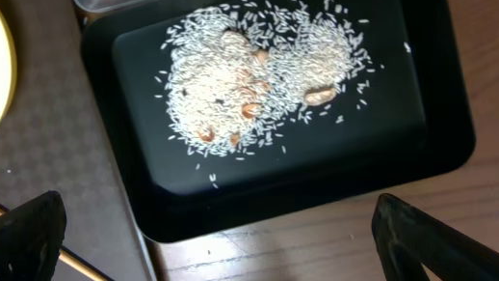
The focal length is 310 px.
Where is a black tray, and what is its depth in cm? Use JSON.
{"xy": [403, 141], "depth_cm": 27.5}
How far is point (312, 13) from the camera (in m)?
0.264
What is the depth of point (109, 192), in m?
0.289
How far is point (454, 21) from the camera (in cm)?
26.3
